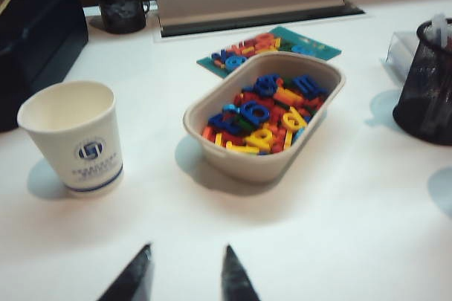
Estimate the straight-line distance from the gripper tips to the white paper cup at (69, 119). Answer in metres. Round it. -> 0.25 metres
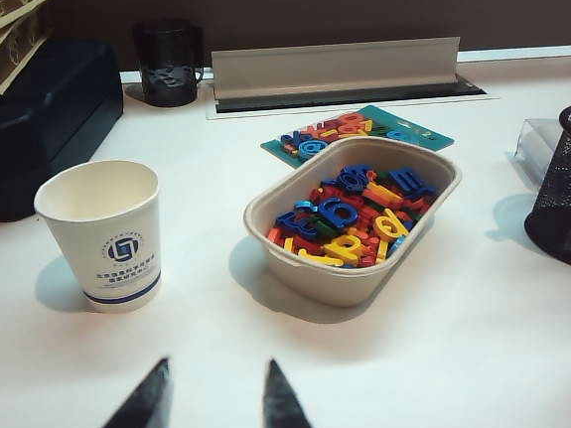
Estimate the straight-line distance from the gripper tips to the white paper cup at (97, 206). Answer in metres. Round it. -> 0.25 metres
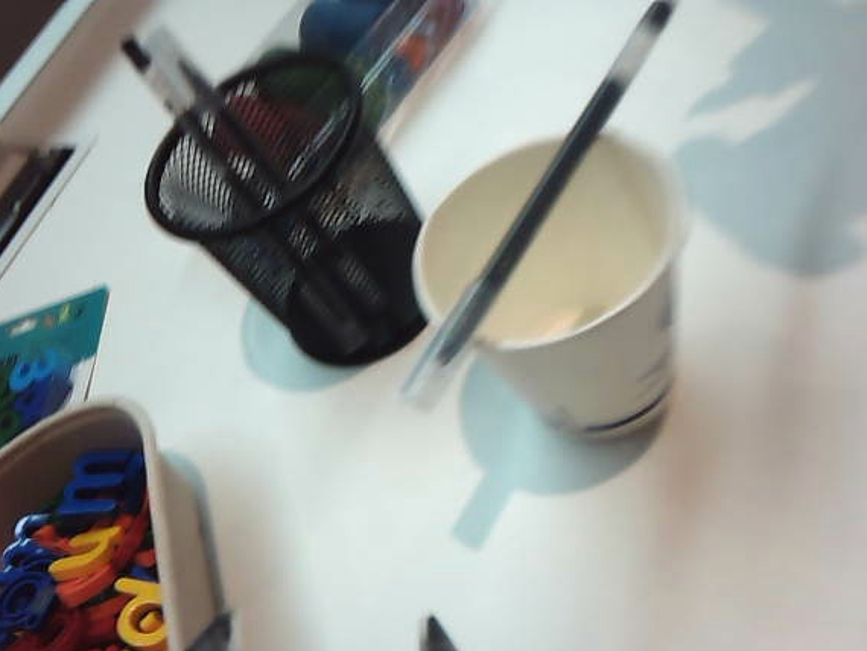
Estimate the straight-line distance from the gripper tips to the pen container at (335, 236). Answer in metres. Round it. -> 0.18 metres
